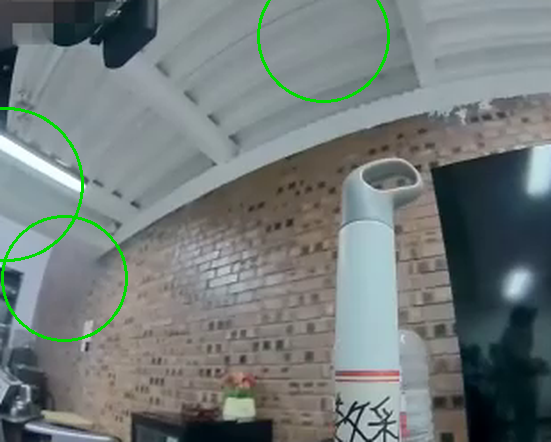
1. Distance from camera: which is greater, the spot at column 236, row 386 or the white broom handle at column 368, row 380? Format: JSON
{"result": "spot at column 236, row 386"}
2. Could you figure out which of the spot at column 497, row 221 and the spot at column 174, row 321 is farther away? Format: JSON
{"result": "spot at column 174, row 321"}
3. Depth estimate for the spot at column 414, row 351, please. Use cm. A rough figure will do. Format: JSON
{"result_cm": 50}
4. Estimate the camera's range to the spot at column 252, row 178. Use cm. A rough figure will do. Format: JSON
{"result_cm": 188}
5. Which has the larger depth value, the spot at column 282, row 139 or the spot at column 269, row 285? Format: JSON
{"result": "spot at column 282, row 139"}
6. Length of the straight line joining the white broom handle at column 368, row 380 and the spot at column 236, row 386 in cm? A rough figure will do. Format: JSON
{"result_cm": 114}
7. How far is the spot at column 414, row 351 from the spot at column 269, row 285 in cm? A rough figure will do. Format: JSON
{"result_cm": 87}
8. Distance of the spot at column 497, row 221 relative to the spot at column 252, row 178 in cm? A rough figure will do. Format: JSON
{"result_cm": 157}
